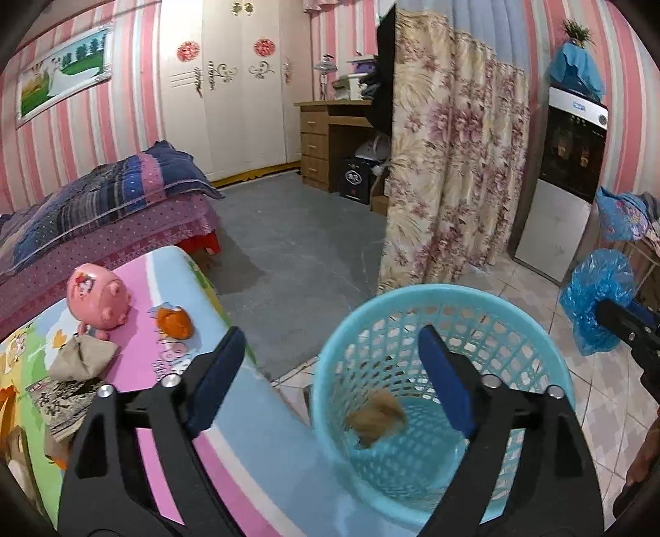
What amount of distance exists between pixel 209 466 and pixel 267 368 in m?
0.65

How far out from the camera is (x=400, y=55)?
0.44 m

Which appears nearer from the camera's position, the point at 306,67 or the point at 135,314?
the point at 135,314

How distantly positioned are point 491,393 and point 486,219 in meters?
1.07

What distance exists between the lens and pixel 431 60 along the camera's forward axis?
41.8 cm

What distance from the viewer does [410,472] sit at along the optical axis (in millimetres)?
265

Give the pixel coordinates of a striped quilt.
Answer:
[102, 198]

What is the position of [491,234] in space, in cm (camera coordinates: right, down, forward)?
(70.4, -12.5, 94.9)

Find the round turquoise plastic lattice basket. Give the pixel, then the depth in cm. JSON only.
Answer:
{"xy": [531, 343], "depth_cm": 20.5}

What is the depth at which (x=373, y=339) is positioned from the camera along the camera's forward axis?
262 mm

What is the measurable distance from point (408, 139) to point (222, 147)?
2063mm

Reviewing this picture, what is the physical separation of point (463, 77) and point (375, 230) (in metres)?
1.04

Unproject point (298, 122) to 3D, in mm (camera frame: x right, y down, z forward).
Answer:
(-335, -1485, 2409)

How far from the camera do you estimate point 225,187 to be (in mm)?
2242

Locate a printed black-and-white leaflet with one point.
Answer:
(62, 398)

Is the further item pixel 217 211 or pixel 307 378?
pixel 217 211

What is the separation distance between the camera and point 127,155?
1.86 metres

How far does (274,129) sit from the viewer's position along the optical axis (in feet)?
7.50

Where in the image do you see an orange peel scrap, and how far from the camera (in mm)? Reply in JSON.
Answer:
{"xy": [175, 321], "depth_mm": 211}

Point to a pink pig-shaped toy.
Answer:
(97, 298)

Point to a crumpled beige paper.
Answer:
(82,358)

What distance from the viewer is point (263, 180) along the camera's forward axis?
7.666 feet

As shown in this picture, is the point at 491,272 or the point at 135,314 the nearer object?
the point at 135,314
